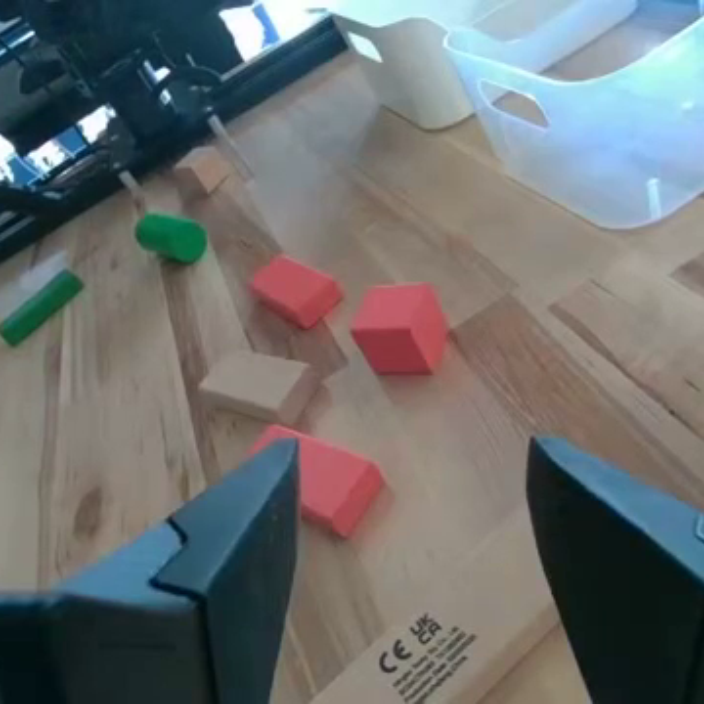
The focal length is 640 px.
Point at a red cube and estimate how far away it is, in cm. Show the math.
Pixel: (298, 292)
Edges: (279, 314), (310, 269)
Apparent size = sqrt((310 - 279)**2 + (314 - 269)**2) = 55 px
Actual size ~ 3.2 cm
Depth = focal length * actual size / apparent size = 640 * 3.2 / 55 = 37.2 cm
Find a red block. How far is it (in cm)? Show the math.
Pixel: (401, 323)
Edges: (352, 328), (446, 328)
Apparent size = 446 - 352 = 94 px
Actual size ~ 4.4 cm
Depth = focal length * actual size / apparent size = 640 * 4.4 / 94 = 30.0 cm
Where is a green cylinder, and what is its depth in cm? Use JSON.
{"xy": [173, 235], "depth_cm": 45.7}
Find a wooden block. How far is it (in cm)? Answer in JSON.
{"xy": [259, 384], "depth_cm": 31.4}
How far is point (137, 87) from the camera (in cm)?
63.2
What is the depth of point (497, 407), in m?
0.261
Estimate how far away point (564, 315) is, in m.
0.280
